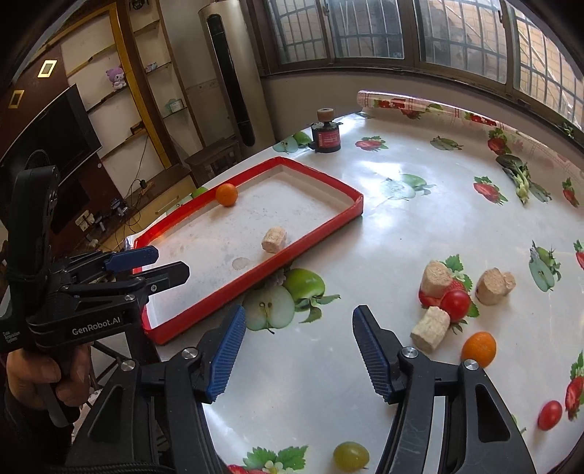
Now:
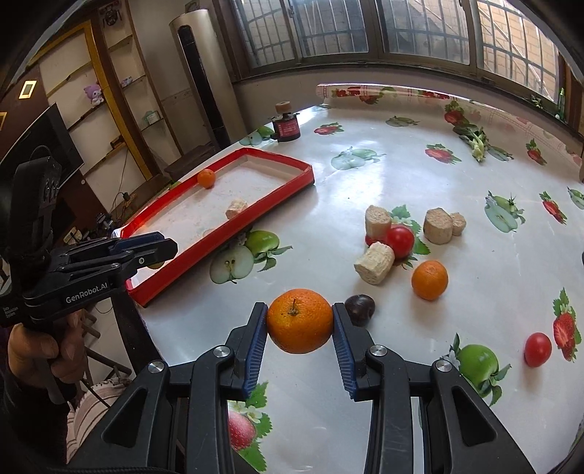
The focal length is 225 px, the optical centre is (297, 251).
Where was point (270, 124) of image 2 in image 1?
[308, 131]
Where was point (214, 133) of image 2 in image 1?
[238, 127]
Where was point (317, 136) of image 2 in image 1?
[359, 151]
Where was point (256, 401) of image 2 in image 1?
[294, 463]
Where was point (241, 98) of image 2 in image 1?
[268, 94]
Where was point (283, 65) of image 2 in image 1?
[315, 63]
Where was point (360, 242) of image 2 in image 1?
[414, 299]
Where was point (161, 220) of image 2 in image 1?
[181, 233]
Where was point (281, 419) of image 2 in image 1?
out of view
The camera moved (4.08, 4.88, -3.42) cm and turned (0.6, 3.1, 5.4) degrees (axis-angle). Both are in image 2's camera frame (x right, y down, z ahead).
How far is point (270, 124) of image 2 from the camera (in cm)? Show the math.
Match in image 1: (308, 131)
Lens distortion: too large to triangulate
Estimated depth ≈ 51.2 cm
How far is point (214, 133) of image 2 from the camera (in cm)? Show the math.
Match in image 1: (238, 127)
Lens distortion: too large to triangulate
Estimated depth ≈ 177.0 cm
